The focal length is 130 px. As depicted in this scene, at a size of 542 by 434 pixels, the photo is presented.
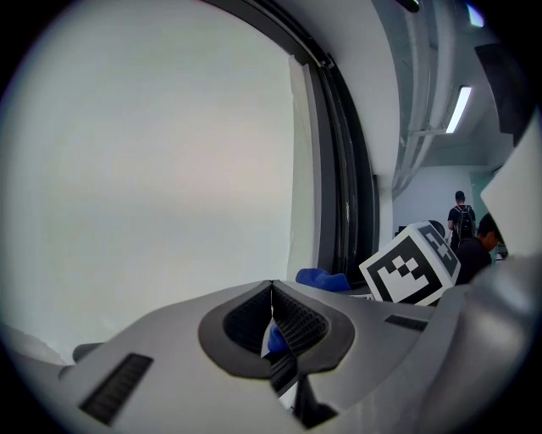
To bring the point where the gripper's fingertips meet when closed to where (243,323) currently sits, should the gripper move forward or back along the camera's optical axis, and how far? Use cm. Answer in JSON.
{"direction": "back", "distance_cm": 4.5}

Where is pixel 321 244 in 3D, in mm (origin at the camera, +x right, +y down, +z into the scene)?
(113, 60, 271)

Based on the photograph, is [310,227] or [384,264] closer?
[384,264]

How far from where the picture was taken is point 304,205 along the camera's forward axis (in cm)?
26.0

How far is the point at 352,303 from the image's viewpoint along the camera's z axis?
0.199 feet

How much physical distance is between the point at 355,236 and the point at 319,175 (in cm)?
15.6

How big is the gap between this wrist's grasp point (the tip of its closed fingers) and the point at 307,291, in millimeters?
32

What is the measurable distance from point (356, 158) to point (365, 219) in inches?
5.54

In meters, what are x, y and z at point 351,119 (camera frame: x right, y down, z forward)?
(0.208, -0.254, 0.246)

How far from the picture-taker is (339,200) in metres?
0.253

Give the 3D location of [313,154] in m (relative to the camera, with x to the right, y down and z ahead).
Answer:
(0.107, -0.158, 0.291)

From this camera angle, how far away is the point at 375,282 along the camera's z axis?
8.9 centimetres

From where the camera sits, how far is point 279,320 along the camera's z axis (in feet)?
0.300

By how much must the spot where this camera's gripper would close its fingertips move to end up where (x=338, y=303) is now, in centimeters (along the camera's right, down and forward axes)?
(3.2, -0.2, -4.7)

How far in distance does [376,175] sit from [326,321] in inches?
81.89

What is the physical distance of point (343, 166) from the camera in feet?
0.810

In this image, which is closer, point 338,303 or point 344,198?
point 338,303

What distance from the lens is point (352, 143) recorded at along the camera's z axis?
0.249 m

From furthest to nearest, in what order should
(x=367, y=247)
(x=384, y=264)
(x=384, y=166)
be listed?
(x=384, y=166)
(x=367, y=247)
(x=384, y=264)

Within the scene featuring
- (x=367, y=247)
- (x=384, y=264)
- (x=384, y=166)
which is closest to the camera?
(x=384, y=264)

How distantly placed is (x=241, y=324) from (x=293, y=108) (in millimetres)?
380

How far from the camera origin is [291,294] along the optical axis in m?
0.080

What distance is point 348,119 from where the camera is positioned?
0.249 meters

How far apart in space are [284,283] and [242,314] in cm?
4.3

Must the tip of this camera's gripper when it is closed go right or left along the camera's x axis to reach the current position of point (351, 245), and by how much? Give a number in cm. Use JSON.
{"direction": "right", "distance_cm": 16.2}

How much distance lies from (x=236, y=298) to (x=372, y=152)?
1443 mm

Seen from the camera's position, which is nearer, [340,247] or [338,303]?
[338,303]
